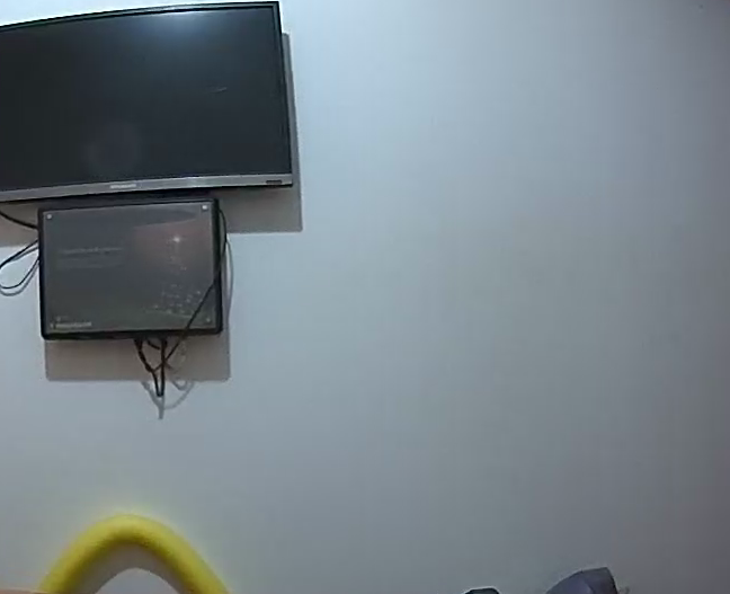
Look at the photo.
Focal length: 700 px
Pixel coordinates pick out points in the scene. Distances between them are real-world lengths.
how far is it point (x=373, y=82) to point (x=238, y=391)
0.78 metres

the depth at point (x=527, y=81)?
1.67 metres

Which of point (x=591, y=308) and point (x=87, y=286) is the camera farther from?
point (x=591, y=308)

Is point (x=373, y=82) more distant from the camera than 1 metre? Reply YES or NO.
YES

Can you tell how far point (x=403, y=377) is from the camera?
1.57 metres

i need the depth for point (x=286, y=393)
1.52 metres

